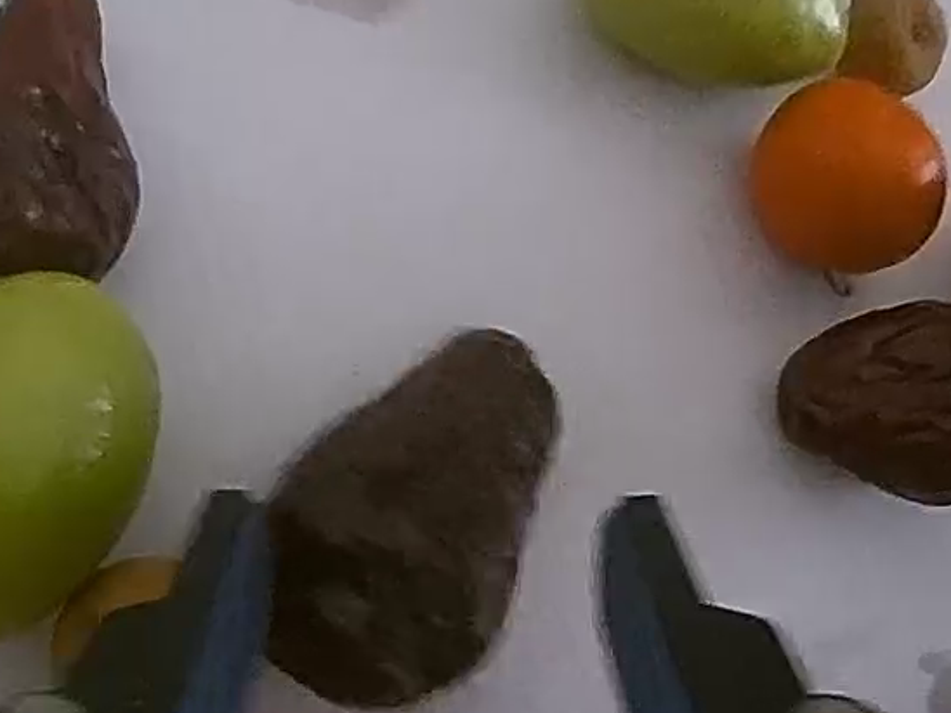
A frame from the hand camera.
I'd like to know the width of the dark wrinkled fruit at [400, 517].
(a) 30 mm (b) 61 mm
Answer:
a
How long do you think the dark wrinkled fruit at [400, 517] is?
(a) 51 mm (b) 32 mm
Answer:
a
What is the true 3D distance from the dark wrinkled fruit at [400, 517] to the tray at [389, 141]?
(a) 40 mm (b) 78 mm
Answer:
b
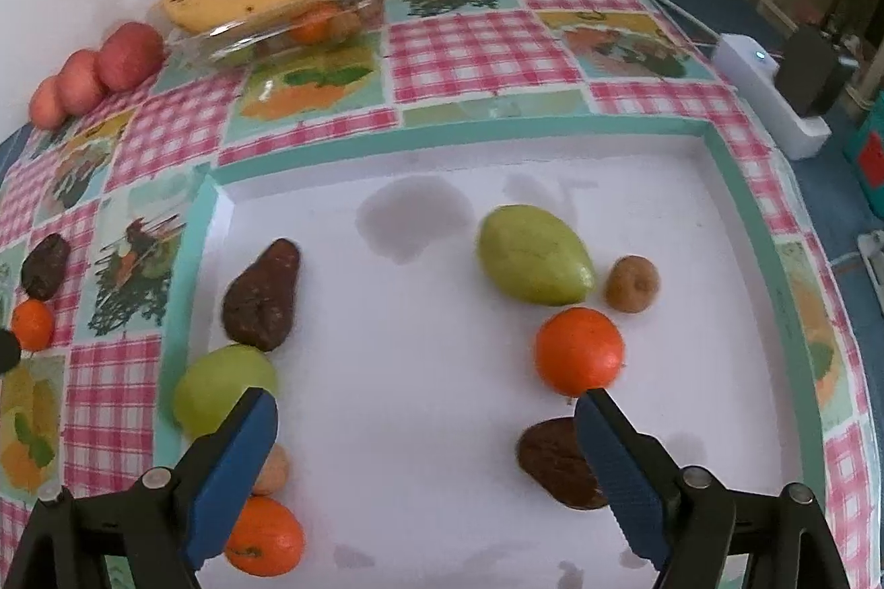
I'd like to know the width of the green fruit at [531, 254].
(a) 11 mm (b) 25 mm (c) 16 mm (d) 37 mm
Answer:
d
How long do you think the green fruit at [531, 254] is?
(a) 51 mm (b) 20 mm (c) 82 mm (d) 32 mm
Answer:
a
What is the true 3D distance from the white tray at [437, 552] to the green fruit at [531, 254]?
(a) 324 mm (b) 127 mm (c) 202 mm (d) 517 mm
Answer:
b
